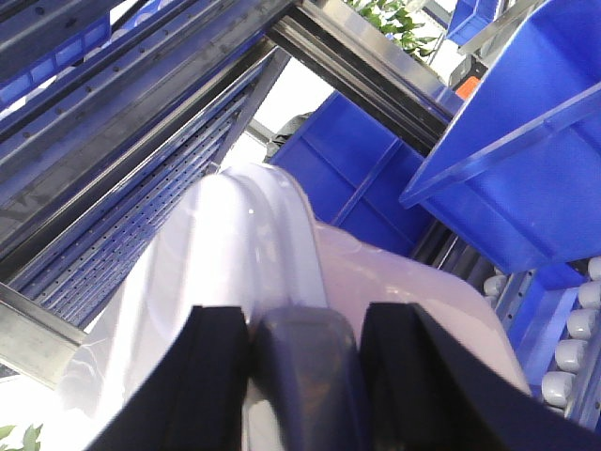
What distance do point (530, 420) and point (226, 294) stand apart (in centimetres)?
8.5

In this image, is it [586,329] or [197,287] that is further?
[586,329]

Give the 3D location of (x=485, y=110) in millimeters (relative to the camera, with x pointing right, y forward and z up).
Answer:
(266, 669, 142)

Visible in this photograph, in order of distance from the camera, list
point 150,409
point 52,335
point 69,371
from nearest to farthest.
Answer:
point 150,409 → point 69,371 → point 52,335

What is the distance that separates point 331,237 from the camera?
161 millimetres

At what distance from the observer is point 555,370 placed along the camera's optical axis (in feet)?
1.411

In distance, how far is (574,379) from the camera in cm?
40.6

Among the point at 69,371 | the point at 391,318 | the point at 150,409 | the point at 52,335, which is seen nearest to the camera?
the point at 150,409

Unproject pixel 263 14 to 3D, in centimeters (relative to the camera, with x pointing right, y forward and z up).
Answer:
(-5.2, 66.8, 27.9)

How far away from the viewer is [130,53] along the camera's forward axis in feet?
1.712

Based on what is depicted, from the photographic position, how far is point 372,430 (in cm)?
9.1

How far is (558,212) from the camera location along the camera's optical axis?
46.3 centimetres

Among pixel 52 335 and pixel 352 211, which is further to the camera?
pixel 352 211

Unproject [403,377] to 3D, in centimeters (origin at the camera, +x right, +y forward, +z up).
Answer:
(1.9, 8.6, -3.1)

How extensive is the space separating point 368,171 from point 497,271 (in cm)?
28.7

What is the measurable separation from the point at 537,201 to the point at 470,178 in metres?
0.068

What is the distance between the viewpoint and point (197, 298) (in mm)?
151

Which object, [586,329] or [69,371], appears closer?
[69,371]

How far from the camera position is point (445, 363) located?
3.28 inches

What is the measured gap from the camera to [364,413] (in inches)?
3.68

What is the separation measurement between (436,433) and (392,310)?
0.033m

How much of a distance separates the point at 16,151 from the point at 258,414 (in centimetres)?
41.1

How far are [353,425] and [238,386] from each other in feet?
0.077
